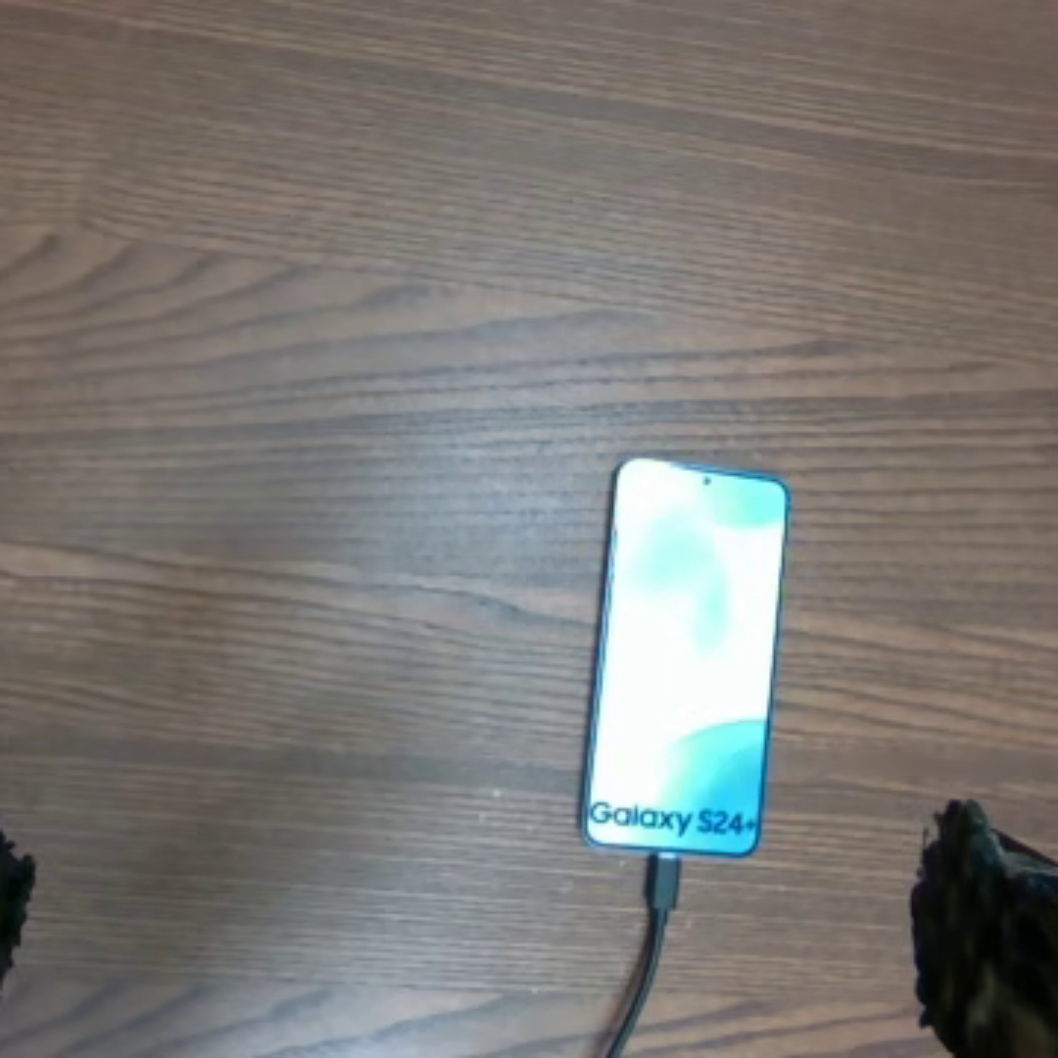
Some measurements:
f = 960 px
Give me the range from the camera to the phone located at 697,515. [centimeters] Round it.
Around 40 centimeters.

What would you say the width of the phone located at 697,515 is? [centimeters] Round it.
Around 7 centimeters.

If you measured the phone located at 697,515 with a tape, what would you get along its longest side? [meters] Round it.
Around 0.16 meters.

